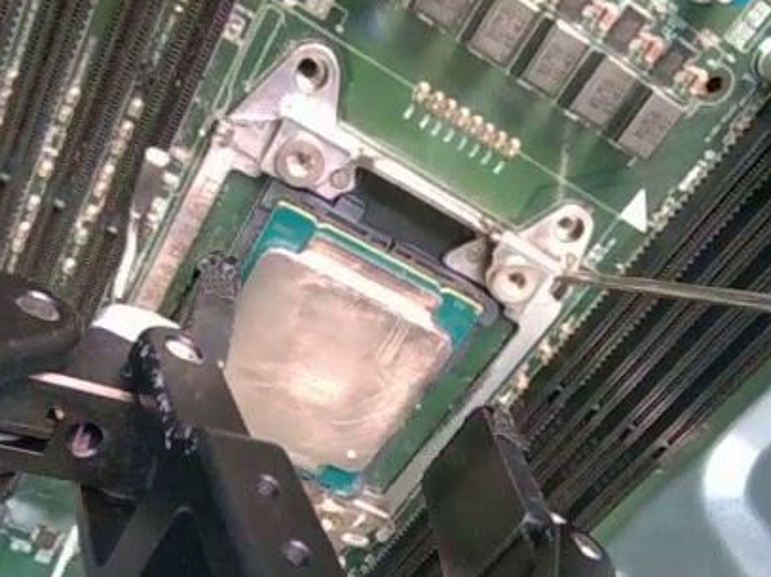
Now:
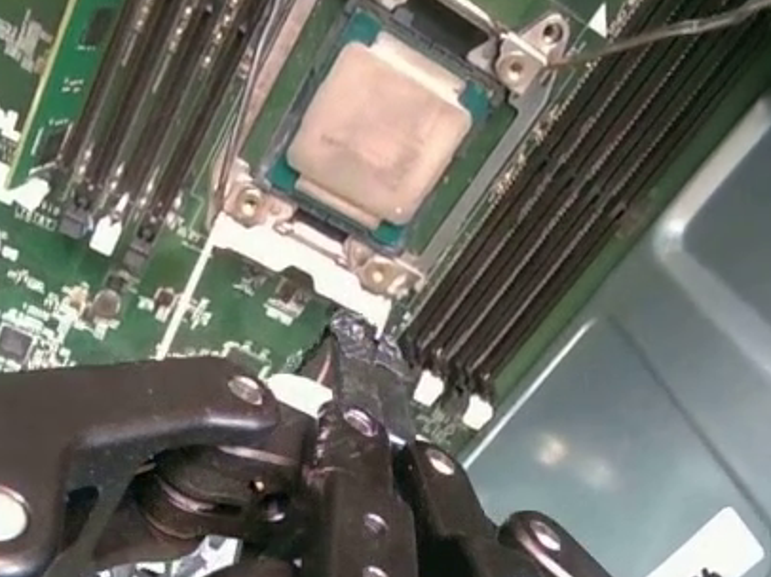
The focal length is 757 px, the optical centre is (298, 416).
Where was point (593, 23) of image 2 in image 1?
[627, 214]
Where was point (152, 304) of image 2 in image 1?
[29, 546]
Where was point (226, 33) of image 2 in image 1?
[92, 230]
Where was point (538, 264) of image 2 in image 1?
hidden
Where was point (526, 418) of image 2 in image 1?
out of view
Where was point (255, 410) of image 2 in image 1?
moved
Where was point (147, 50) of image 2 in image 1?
out of view
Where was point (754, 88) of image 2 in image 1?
out of view
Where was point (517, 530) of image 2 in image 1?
on the gripper
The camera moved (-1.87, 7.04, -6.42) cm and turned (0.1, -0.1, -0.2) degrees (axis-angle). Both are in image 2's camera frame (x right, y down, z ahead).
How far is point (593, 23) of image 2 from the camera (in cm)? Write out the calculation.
Match in image 1: (627, 214)
Lens distortion: small
Without the rotation = (627, 214) rotated by (-0.1, 0.1, 0.2) degrees = (629, 216)
Shift in y = 216 − 23 = 193 px
Pixels from centre = 216 − 416 = -200 px
Depth = (focal length × move down − pixels from centre × move ahead) / shift = (757 × 7.04 − (-200) × (-6.42)) / 193 = (5329.28 − 1284) / 193 = 4045.28 / 193 = 21.0 cm
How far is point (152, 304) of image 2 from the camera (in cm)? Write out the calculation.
Match in image 1: (29, 546)
Lens distortion: small
Without the rotation = (29, 546) rotated by (-0.1, 0.1, 0.2) degrees = (30, 546)
Shift in y = 546 − 304 = 242 px
Pixels from centre = 546 − 416 = 130 px
Depth = (focal length × move down − pixels from centre × move ahead) / shift = (757 × 7.04 − 130 × (-6.42)) / 242 = (5329.28 − (-834.6)) / 242 = 6163.88 / 242 = 25.5 cm
